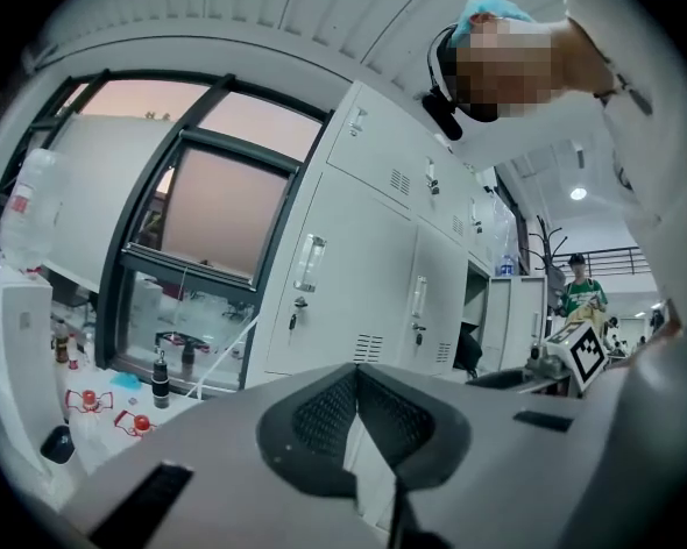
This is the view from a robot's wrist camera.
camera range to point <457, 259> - 535 mm
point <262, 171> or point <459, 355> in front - point <459, 355>
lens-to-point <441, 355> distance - 474 mm
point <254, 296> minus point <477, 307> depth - 185 mm
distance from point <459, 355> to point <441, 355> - 209 mm
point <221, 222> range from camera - 902 mm
